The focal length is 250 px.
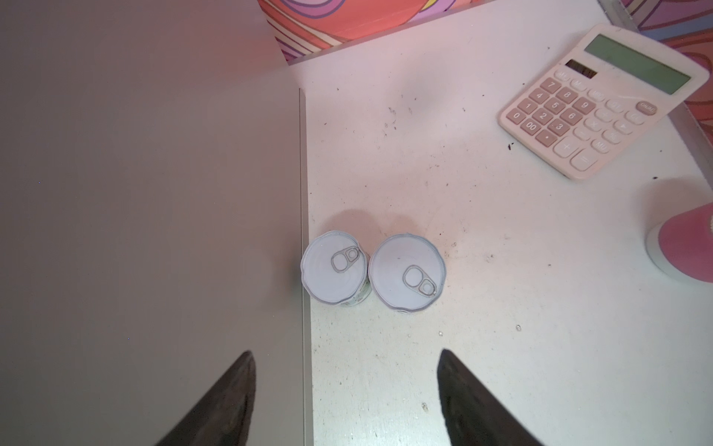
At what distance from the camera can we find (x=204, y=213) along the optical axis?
0.560ft

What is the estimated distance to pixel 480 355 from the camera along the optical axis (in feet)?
0.86

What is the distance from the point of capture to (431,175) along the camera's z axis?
0.34 meters

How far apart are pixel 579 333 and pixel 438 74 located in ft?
1.17

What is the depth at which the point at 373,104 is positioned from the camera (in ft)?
1.31

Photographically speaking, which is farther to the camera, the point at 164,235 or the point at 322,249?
the point at 322,249

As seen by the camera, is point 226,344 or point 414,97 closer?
point 226,344

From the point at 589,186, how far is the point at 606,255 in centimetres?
7.5

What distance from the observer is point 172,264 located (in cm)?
14.1

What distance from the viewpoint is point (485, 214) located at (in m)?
0.30

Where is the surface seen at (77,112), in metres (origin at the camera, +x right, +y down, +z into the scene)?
(-0.113, -0.044, 0.107)

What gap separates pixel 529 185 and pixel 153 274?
37.3 cm

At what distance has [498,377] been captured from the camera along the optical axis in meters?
0.25

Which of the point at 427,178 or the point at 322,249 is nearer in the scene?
the point at 322,249

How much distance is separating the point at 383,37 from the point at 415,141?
21.1 centimetres

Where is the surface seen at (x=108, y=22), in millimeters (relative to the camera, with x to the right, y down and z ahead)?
(-117, -94, 125)

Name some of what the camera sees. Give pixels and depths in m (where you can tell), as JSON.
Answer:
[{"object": "calculator", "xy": [602, 100], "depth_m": 0.286}, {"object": "pink-topped round container", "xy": [683, 246]}]

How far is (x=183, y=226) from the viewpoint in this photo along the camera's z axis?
152mm
